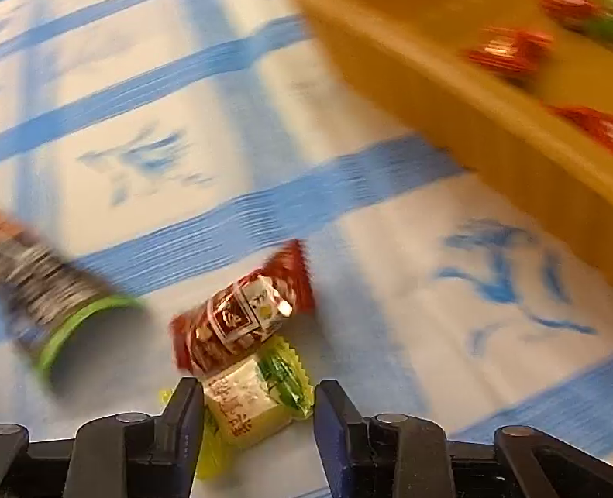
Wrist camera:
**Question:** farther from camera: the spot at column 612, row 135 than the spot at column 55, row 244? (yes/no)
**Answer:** no

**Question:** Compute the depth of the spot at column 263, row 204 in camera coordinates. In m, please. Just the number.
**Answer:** 0.23

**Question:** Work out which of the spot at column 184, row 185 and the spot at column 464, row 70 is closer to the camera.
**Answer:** spot at column 464, row 70

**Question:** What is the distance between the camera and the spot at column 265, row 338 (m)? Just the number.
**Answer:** 0.16

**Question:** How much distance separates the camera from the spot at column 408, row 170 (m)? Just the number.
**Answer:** 0.22

